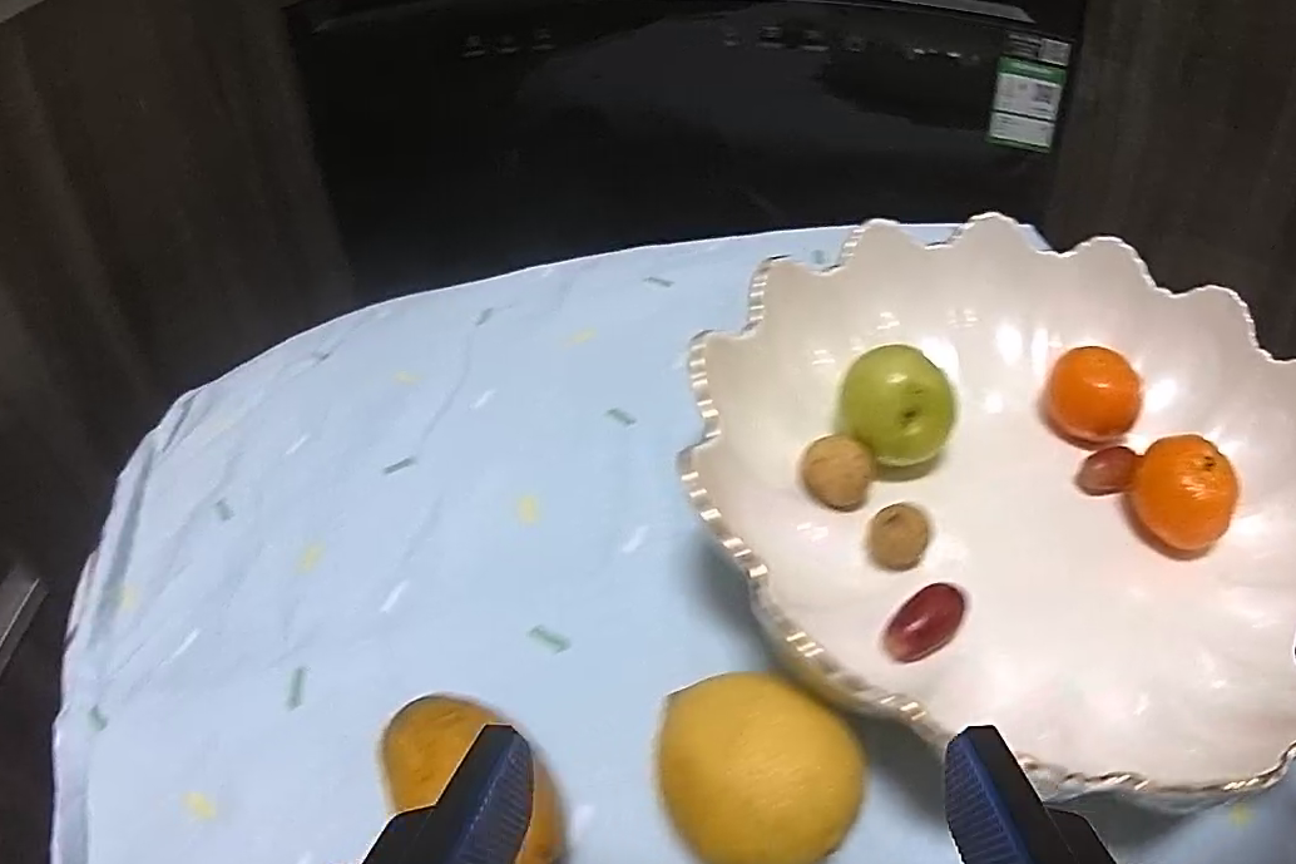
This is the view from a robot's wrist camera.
Operator: To grasp the green apple, what opening width is needed in centimeters?
Robot: 4.8 cm
Operator: How far off is the white scalloped bowl from whoever took this picture in centimeters?
Robot: 24.6 cm
